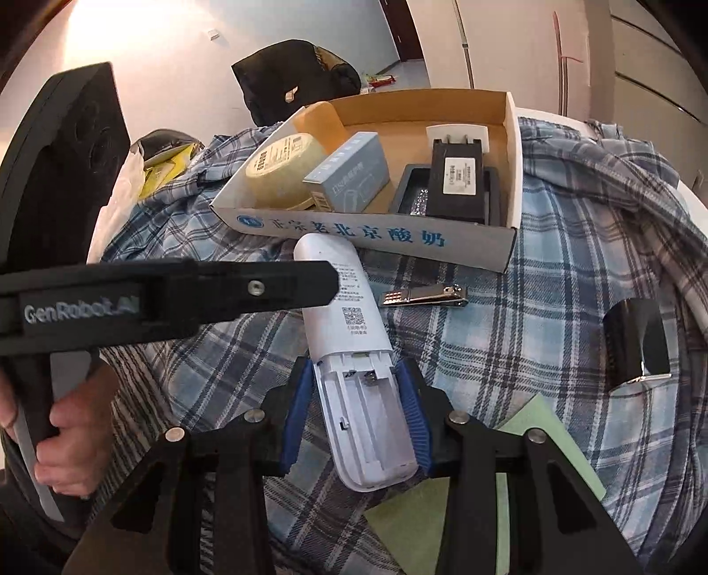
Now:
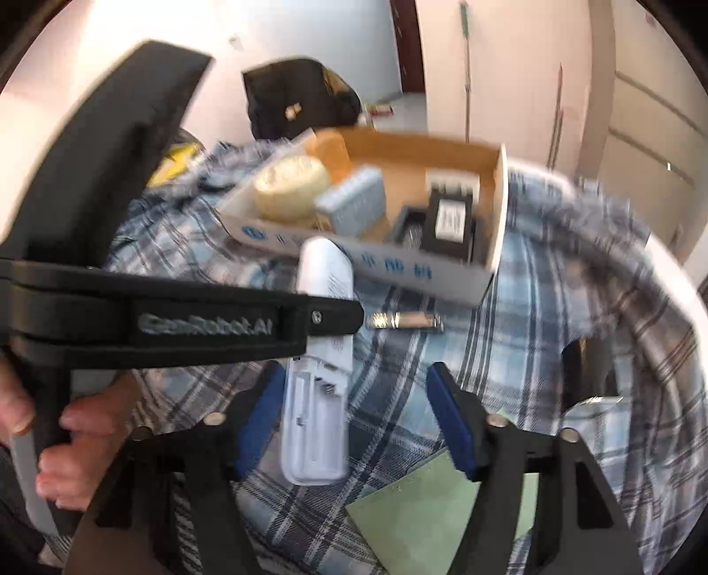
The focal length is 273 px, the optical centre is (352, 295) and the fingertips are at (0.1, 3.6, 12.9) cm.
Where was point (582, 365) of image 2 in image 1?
[625, 333]
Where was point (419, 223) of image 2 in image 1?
[424, 185]
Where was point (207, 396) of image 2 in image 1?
[220, 397]
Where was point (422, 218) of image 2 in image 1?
[426, 178]
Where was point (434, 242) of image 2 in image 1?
[443, 202]
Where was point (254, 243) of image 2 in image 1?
[253, 232]
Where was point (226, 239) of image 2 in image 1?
[227, 231]
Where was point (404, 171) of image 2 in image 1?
[404, 133]
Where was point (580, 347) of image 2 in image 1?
[622, 311]
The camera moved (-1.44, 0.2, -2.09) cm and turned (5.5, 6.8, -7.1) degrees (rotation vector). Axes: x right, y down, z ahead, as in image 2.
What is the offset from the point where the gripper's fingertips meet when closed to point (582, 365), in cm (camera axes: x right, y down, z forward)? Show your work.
Same point in image 1: (625, 333)
Lens distortion: too large to triangulate
Depth by eye ≈ 10.6 cm
Right of the camera ≈ 12.6 cm
Down from the camera ≈ 3.9 cm
From the fingertips = (right, down, depth) - fingertips = (12.6, 3.9, 10.6) - (0.1, 3.6, 12.9) = (12.5, 0.3, -2.3) cm
Between the fingers? no
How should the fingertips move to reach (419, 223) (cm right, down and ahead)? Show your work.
Same point in image 1: (424, 185)
Lens distortion: too large to triangulate
Depth by eye ≈ 20.9 cm
Right of the camera ≈ 5.4 cm
Down from the camera ≈ -5.8 cm
From the fingertips = (right, down, depth) - fingertips = (5.4, -5.8, 20.9) - (0.1, 3.6, 12.9) = (5.3, -9.4, 8.0) cm
Between the fingers? no
